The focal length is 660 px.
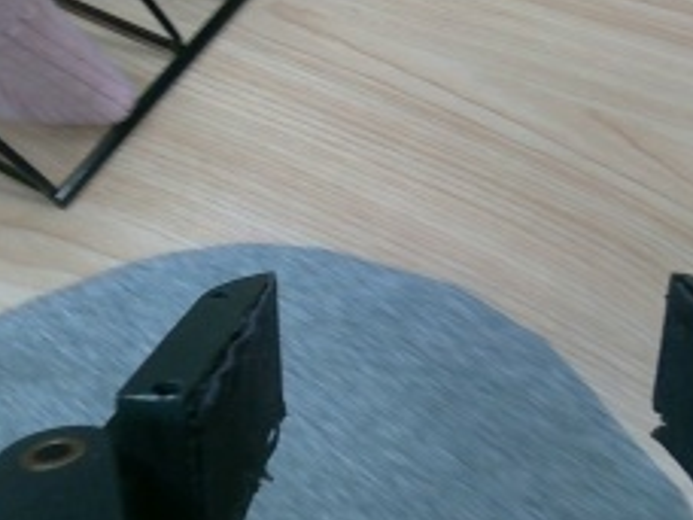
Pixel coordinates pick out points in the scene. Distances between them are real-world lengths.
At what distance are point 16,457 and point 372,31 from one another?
188mm

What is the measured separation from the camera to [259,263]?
0.18 metres

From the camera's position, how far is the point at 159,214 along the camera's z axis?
0.20 metres

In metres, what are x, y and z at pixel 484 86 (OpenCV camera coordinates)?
(0.045, -0.056, 0.210)

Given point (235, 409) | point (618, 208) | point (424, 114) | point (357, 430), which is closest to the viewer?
point (235, 409)

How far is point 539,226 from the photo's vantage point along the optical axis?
186 mm

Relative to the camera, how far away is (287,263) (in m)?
0.18

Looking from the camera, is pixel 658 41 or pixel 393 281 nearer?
pixel 393 281

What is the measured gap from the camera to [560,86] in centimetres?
20.7

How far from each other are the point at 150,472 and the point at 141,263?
12.4 cm

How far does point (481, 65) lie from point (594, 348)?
0.10 m

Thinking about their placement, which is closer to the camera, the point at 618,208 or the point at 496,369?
the point at 496,369

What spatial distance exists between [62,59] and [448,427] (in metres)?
0.15

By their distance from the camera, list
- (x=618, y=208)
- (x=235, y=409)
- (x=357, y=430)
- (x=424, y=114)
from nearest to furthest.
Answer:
(x=235, y=409) < (x=357, y=430) < (x=618, y=208) < (x=424, y=114)

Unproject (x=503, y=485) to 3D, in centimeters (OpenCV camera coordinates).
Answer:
(3.7, 5.3, 15.3)

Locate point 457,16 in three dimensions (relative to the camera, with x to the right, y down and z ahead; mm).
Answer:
(38, -83, 224)

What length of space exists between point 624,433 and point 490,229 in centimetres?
6.6

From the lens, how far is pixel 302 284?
17.9cm

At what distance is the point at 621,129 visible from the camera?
0.20 meters

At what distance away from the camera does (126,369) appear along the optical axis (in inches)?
6.94

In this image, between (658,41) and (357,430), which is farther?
(658,41)

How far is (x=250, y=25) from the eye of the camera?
0.23 meters
